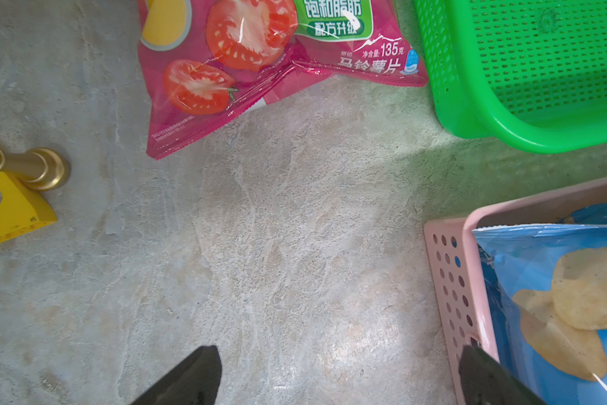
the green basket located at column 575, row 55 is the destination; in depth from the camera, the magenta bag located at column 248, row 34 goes farther
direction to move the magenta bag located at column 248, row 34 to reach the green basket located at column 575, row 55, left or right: right
